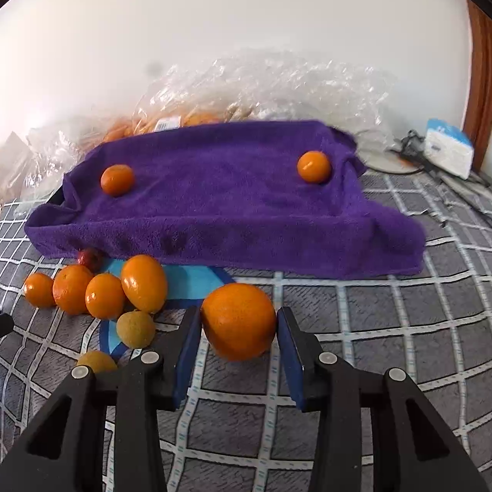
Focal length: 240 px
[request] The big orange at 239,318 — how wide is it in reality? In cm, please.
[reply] Approx. 3.3 cm.
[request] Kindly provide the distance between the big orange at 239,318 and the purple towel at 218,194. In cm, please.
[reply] Approx. 15.0 cm.
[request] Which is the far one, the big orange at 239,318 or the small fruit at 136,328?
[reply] The small fruit.
